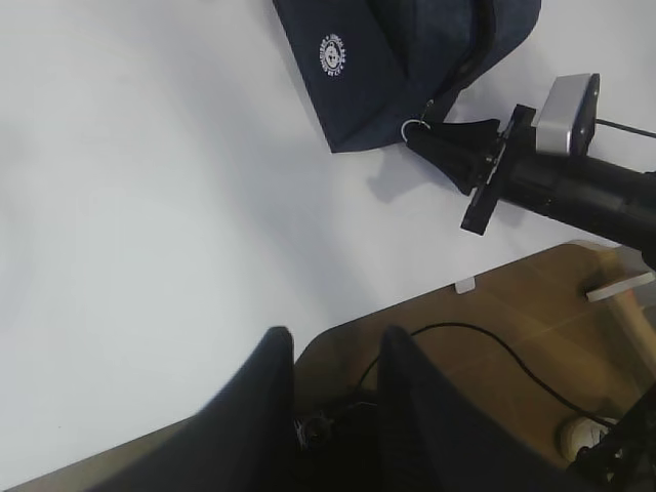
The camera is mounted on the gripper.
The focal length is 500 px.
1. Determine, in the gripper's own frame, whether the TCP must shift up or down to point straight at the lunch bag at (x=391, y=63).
up
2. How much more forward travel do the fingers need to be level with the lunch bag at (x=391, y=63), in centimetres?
approx. 31.8 cm
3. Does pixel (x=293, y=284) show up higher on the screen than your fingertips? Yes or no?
yes
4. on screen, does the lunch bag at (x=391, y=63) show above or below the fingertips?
above
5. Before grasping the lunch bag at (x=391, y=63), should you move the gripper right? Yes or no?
yes
